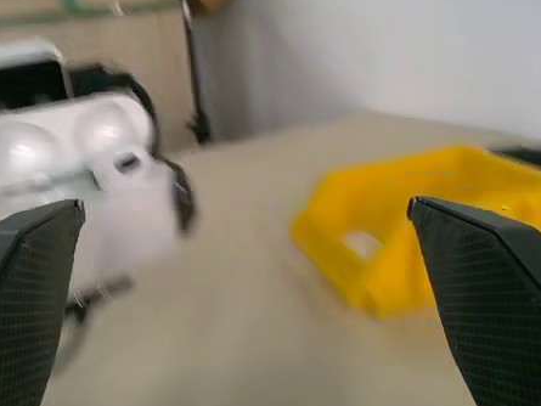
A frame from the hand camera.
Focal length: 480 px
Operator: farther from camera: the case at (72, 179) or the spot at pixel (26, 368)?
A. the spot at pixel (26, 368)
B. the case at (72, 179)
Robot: B. the case at (72, 179)
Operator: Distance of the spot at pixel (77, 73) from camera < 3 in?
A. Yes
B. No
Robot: B. No
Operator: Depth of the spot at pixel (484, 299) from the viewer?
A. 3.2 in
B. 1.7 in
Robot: A. 3.2 in
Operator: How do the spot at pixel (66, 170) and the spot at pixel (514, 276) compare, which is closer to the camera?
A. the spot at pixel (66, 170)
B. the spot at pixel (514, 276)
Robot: B. the spot at pixel (514, 276)
